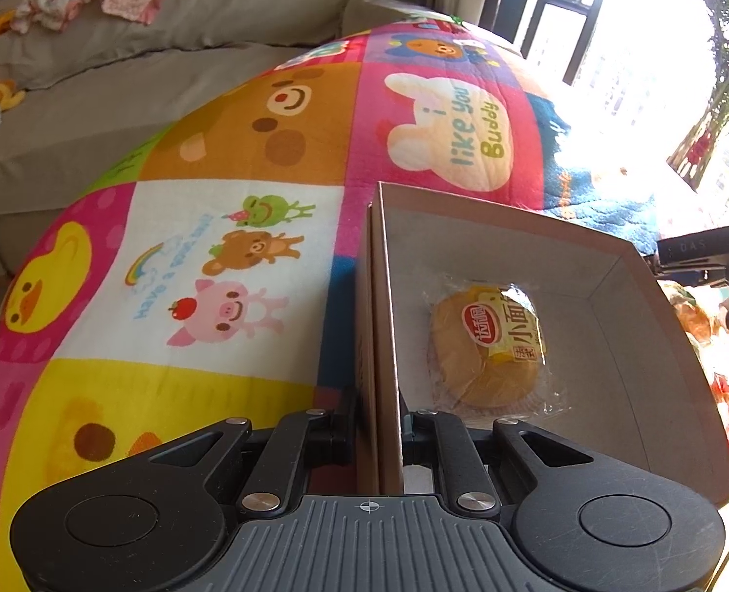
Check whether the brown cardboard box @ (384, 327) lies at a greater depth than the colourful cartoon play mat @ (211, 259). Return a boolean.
False
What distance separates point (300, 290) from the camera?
~0.218 meters.
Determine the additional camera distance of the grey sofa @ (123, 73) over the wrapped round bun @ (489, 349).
~0.543 meters.
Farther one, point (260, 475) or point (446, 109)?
Point (446, 109).
